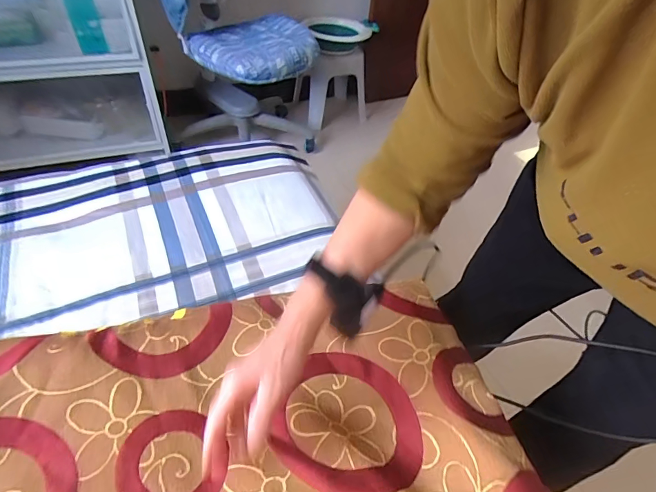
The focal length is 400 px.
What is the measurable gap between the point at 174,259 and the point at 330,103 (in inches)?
60.09

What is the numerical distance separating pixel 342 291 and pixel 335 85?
170.5cm

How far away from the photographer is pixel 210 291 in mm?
615

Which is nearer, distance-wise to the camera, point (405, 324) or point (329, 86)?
point (405, 324)

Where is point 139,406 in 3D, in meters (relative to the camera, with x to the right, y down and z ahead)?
(-0.213, 0.182, 0.455)

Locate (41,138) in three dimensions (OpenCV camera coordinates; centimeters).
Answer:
(-109.1, -41.2, 155.7)

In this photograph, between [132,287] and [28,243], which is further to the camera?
[28,243]

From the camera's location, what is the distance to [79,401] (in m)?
0.445

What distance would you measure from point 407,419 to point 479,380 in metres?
0.099

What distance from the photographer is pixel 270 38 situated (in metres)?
1.455

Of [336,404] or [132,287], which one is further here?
[132,287]

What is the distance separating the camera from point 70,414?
0.439 m

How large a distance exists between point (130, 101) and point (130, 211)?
1067mm

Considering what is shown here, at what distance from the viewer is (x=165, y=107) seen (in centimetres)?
187.1

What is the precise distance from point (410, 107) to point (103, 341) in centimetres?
43.6

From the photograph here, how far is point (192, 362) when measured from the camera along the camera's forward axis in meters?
0.491

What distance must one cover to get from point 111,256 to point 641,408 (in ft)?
2.552

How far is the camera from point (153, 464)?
41.9cm

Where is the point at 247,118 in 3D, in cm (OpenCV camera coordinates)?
(-33.2, -53.5, 167.8)

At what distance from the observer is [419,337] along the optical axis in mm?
504

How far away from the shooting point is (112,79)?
4.700ft

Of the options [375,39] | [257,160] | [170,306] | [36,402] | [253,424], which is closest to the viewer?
[253,424]

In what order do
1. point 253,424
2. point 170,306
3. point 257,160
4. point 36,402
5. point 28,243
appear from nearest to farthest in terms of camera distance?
point 253,424 → point 36,402 → point 170,306 → point 28,243 → point 257,160
